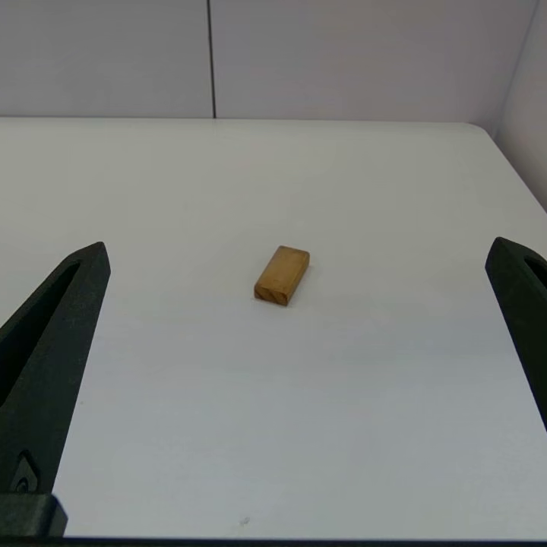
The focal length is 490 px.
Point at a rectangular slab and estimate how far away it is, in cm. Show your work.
Pixel: (283, 276)
Endpoints: (265, 267), (299, 284)
Size in the image = √((299 − 265)² + (284 − 267)²) = 38 px
Physical size ≈ 3.0 cm
Distance from the camera = focal length × physical size / size in the image = 490 × 3.0 / 38 = 38.7 cm
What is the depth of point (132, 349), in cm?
34.1
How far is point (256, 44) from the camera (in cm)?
58.0
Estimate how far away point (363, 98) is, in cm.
61.9
